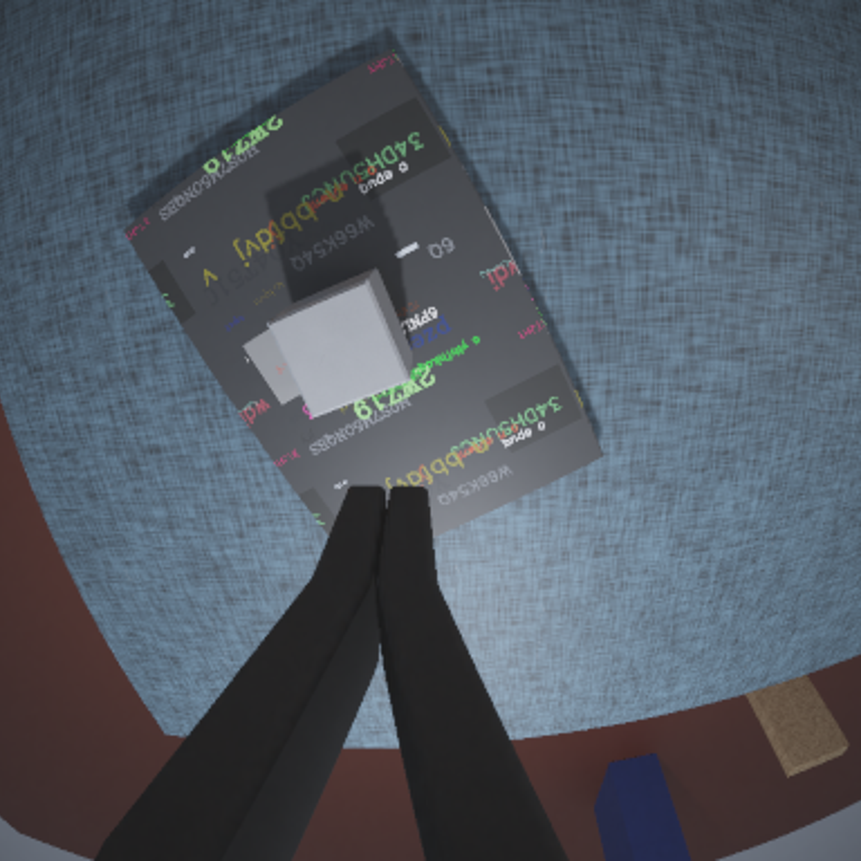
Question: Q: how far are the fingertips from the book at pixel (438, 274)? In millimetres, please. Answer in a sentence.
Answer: The book at pixel (438, 274) is located 164 millimetres from the end effector's fingertips.

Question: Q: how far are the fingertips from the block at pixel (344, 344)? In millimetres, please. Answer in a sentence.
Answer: The block at pixel (344, 344) is located 118 millimetres from the end effector's fingertips.

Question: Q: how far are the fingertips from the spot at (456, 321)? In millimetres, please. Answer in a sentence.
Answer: The spot at (456, 321) is located 162 millimetres from the end effector's fingertips.

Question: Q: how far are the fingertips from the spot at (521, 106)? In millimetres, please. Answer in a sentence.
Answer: The spot at (521, 106) is located 217 millimetres from the end effector's fingertips.

